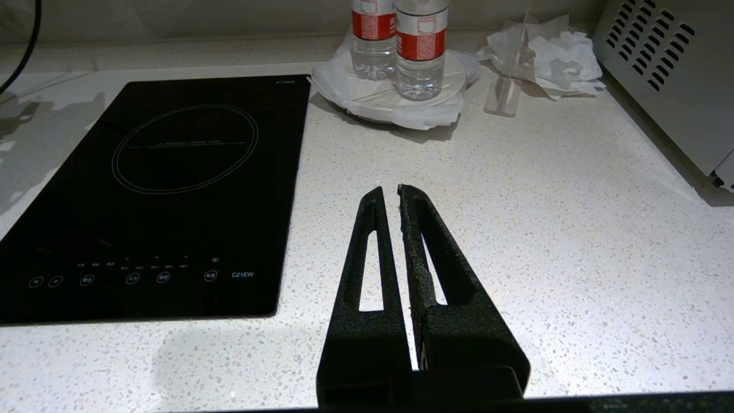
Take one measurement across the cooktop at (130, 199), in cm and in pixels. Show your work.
Physical span ≈ 31.5 cm
Endpoints: (31, 203), (293, 195)
Span in pixels = √((293 − 31)² + (203 − 195)²) = 262 px
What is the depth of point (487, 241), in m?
0.386
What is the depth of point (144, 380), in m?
0.303
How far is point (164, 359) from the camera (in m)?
0.313
